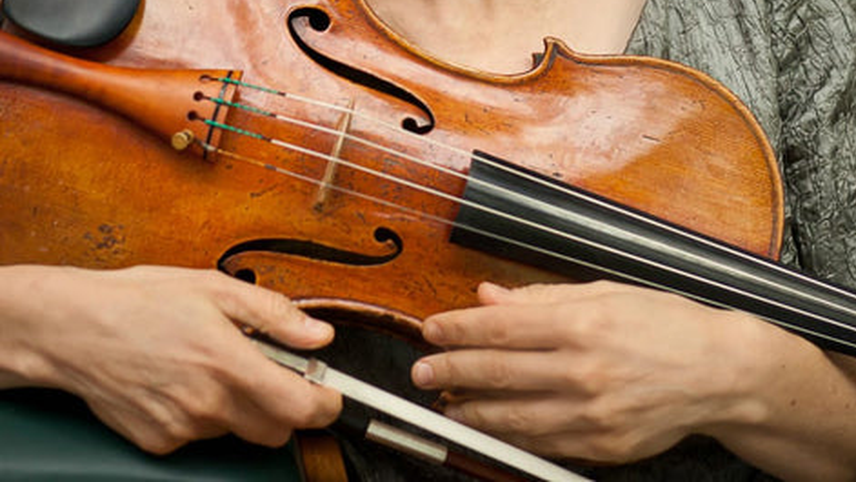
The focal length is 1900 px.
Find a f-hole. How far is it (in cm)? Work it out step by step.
Position in the image: (355, 73)
Endpoints: (289, 15), (431, 130)
Span in the image = √((431 − 289)² + (130 − 15)²) = 183 px
Physical span ≈ 7.7 cm
Distance = focal length × physical span / span in the image = 1900 × 7.7 / 183 = 79.9 cm
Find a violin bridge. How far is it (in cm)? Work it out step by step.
Position in the image: (333, 159)
Endpoints: (317, 211), (351, 100)
Span in the image = √((351 − 317)² + (211 − 100)²) = 116 px
Physical span ≈ 4.7 cm
Distance = focal length × physical span / span in the image = 1900 × 4.7 / 116 = 77.0 cm
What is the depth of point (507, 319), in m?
0.721
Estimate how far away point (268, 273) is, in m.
0.767
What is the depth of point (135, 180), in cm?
76.8
